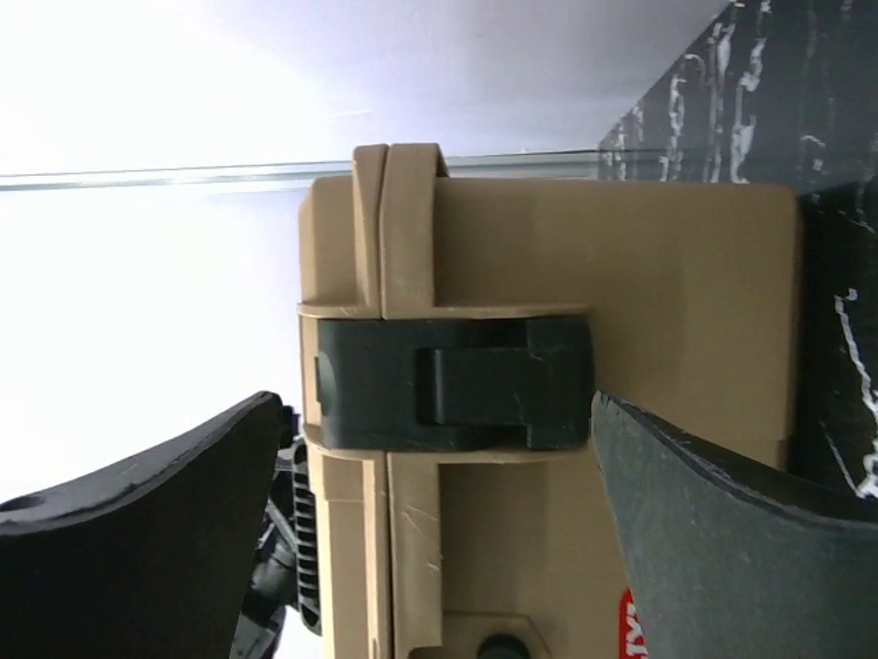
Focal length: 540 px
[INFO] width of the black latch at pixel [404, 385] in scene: 47 millimeters
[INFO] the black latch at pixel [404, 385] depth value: 198 millimeters
